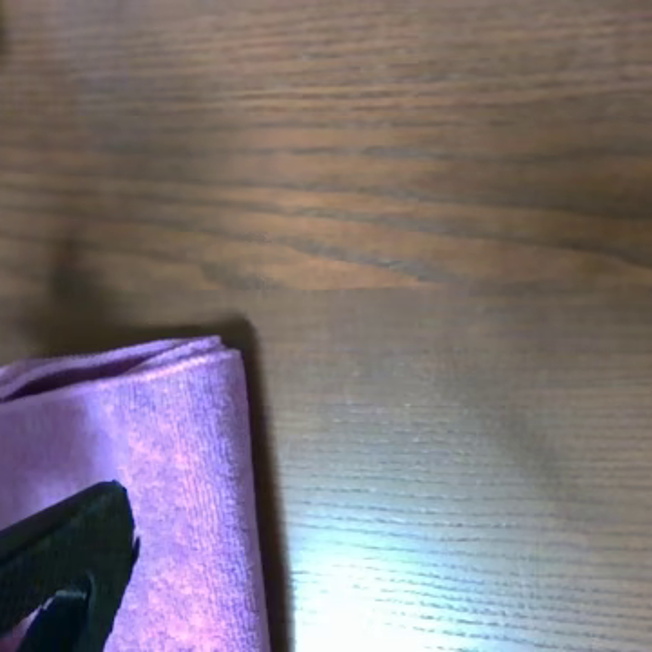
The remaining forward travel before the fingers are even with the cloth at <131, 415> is 12 centimetres.
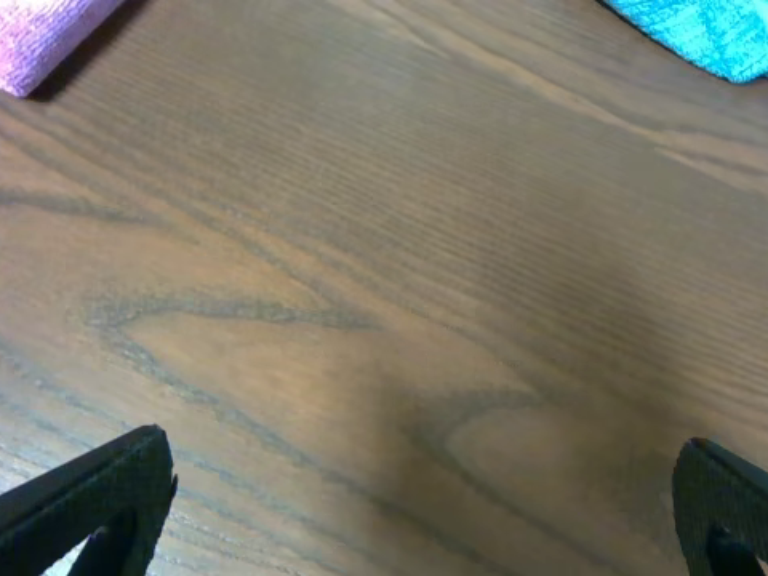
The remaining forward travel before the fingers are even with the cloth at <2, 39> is 19 centimetres.
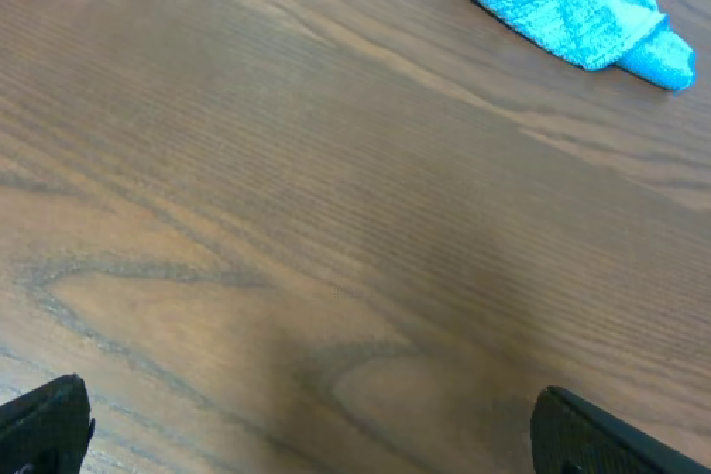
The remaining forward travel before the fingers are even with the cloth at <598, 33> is 31 centimetres.
